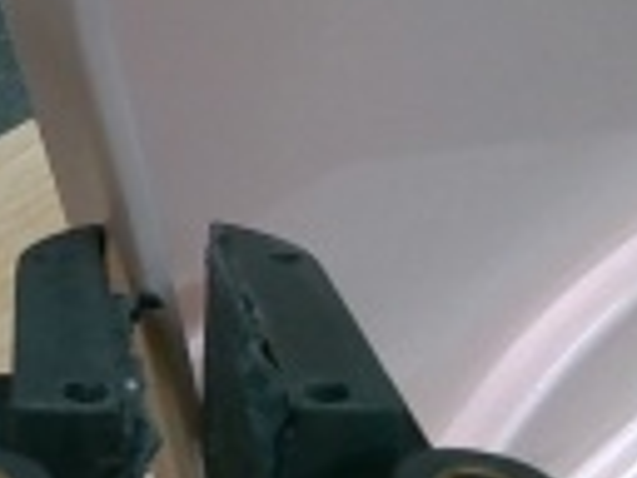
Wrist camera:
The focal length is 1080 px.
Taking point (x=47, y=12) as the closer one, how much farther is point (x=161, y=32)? 3.3 centimetres.
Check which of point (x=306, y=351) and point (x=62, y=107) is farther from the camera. I'd go with point (x=62, y=107).
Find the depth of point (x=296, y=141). It's about 17.8 centimetres away.
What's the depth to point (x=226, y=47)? 16.0 centimetres.
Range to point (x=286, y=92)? I'd say 17.4 centimetres.
